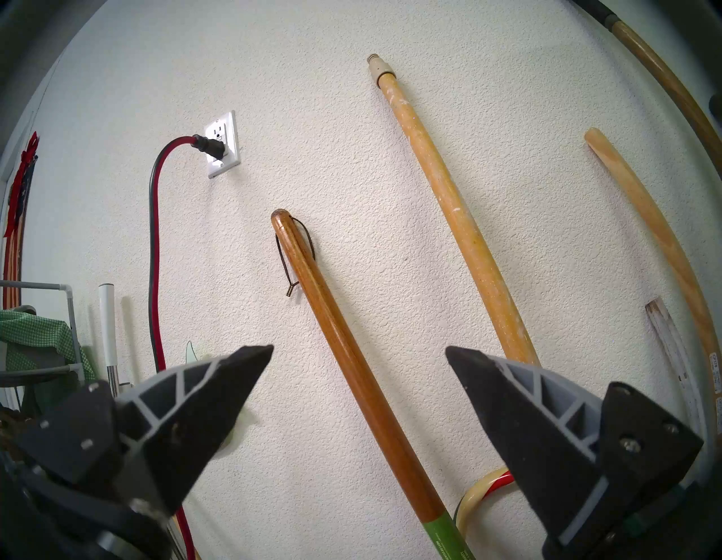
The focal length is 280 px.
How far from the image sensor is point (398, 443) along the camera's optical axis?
0.902 feet

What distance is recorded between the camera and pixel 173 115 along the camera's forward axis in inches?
19.62

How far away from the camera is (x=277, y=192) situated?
0.414m

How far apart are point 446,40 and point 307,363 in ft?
1.724

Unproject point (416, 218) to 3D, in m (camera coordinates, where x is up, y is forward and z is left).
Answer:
(0.079, 0.356, -0.076)

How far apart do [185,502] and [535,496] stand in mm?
643

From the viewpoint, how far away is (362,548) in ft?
1.108

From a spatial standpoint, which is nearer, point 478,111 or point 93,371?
point 478,111

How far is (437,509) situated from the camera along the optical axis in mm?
247

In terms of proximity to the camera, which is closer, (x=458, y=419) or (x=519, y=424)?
(x=519, y=424)

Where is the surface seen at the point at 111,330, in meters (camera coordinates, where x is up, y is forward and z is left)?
(-0.100, 0.454, 0.476)

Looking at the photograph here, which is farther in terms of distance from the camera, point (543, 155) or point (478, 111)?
point (478, 111)

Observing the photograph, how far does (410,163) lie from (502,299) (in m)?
0.228

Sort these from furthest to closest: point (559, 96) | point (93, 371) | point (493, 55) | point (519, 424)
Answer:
point (93, 371) > point (493, 55) > point (559, 96) > point (519, 424)

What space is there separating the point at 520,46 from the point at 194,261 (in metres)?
0.623

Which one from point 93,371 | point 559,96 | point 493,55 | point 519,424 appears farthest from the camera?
point 93,371

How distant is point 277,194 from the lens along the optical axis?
414mm

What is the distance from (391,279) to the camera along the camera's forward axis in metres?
0.359

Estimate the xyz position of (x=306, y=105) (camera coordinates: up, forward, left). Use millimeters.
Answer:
(276, 413, 83)

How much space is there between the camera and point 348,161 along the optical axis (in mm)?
387

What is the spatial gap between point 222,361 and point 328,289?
0.272 meters

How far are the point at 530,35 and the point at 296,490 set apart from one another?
77.5 cm

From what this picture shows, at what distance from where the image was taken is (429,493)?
25.6 centimetres
